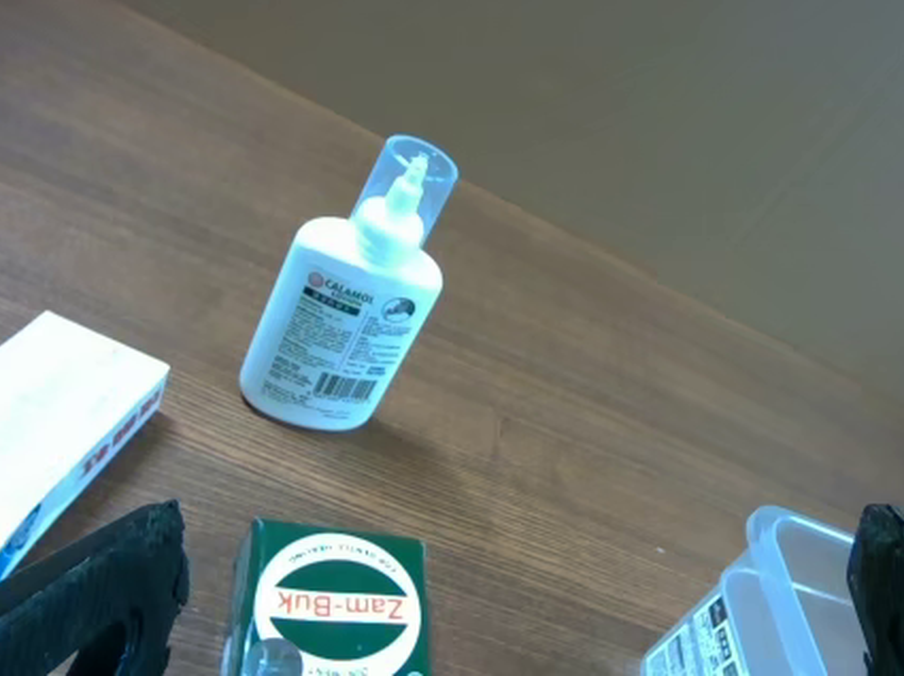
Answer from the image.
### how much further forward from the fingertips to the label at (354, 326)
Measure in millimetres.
176 millimetres

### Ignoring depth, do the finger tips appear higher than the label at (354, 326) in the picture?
no

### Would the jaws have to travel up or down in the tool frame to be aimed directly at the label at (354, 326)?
down

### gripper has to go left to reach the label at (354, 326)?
yes

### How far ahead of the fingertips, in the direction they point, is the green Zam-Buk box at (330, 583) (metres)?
0.096 metres

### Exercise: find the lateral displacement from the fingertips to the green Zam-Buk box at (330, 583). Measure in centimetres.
6.6 centimetres to the left

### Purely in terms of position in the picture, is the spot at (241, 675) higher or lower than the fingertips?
lower

